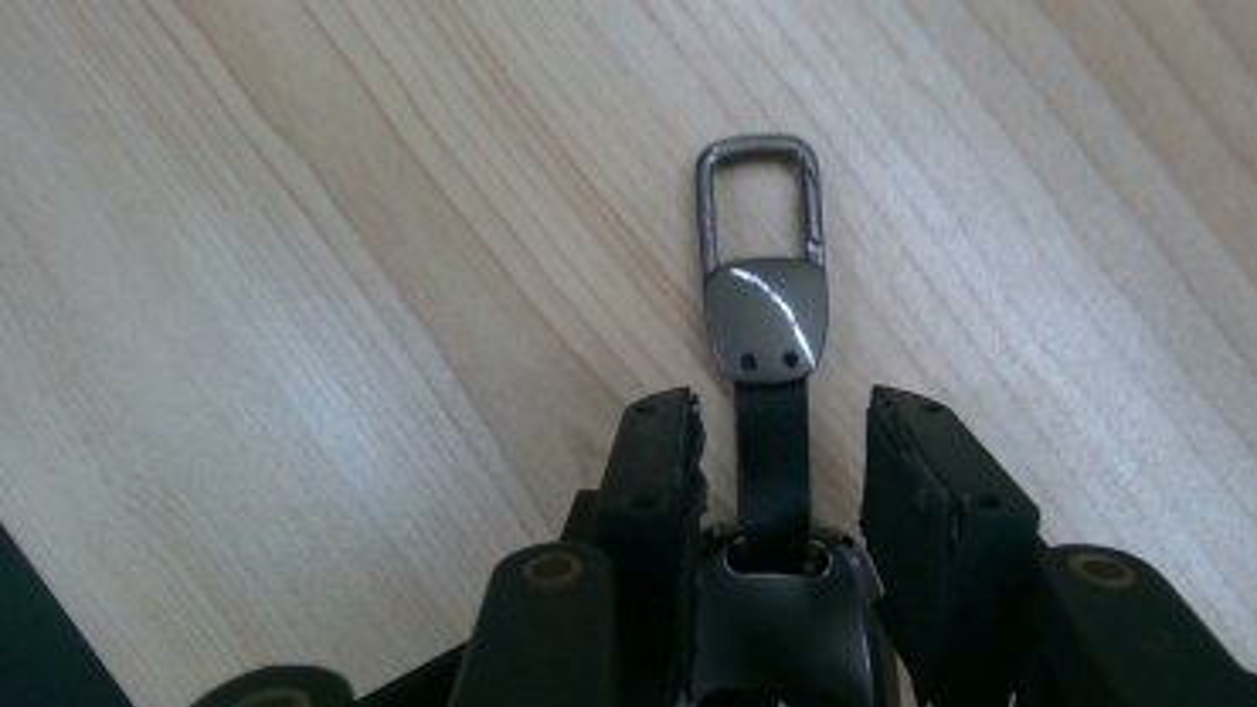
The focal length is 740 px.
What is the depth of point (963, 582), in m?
0.074
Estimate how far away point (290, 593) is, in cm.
13.7
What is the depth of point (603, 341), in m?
0.133
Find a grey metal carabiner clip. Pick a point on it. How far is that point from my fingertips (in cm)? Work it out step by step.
Where the fingertips would meet: pixel (777, 450), depth ~ 11.2 cm
Grey metal carabiner clip: pixel (766, 300), depth ~ 12.2 cm
Forward = object depth - fingertip depth = 12.2 - 11.2 = 1.0 cm
Right of the fingertips ~ -0.1 cm
Down from the fingertips ~ -2.4 cm
Straight-line distance = sqrt(forward**2 + right**2 + down**2) = sqrt(1.0**2 + (-0.1)**2 + (-2.4)**2) = 2.6 cm
